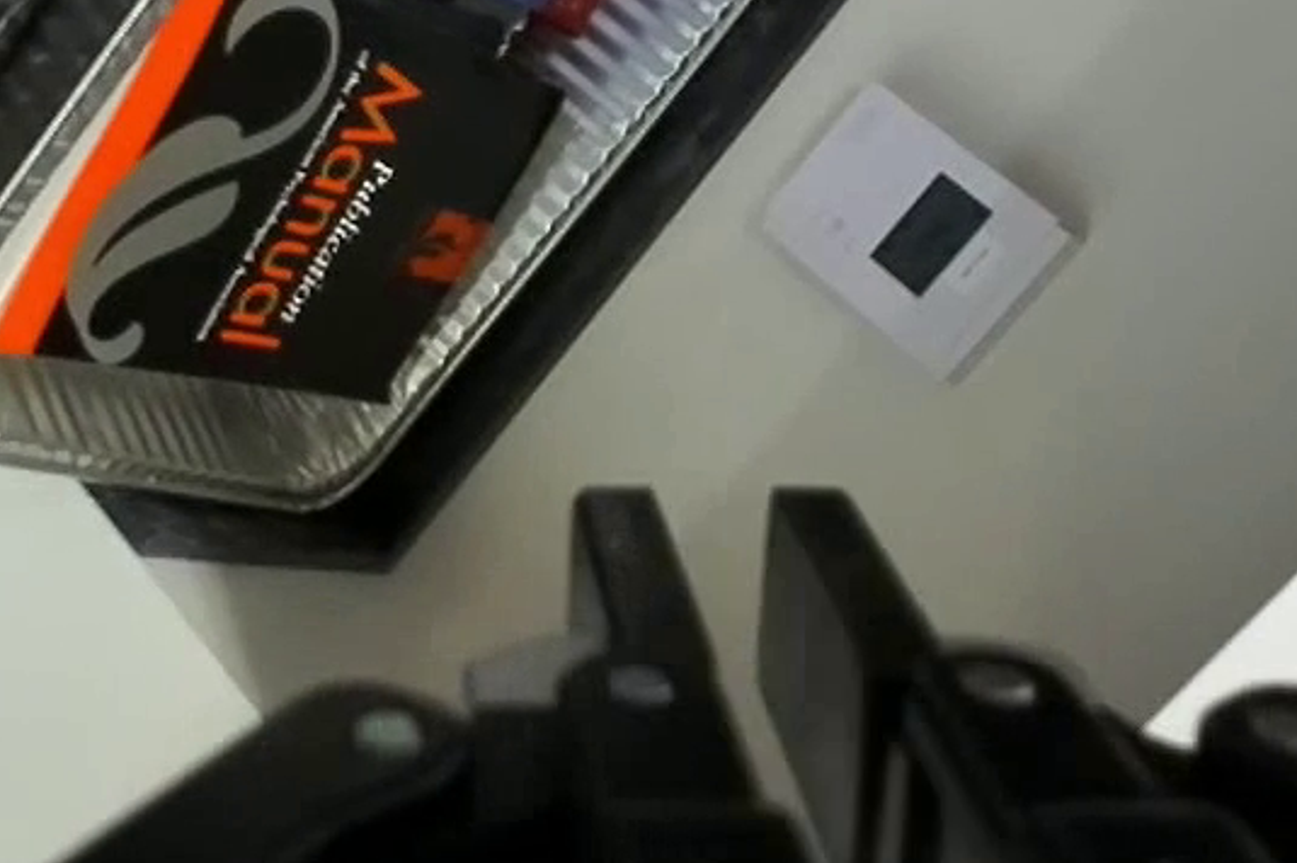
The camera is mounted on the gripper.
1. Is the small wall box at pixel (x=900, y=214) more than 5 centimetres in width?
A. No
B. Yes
B.
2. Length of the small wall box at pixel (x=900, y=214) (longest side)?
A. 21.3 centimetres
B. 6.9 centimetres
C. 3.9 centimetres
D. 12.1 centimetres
D.
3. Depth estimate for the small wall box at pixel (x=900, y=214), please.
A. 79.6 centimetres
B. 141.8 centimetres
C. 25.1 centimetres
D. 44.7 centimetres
A.
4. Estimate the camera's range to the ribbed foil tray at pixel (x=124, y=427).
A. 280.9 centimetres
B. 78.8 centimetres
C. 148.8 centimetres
B.
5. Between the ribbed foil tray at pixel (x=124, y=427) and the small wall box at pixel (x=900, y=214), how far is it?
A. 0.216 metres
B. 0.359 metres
B.
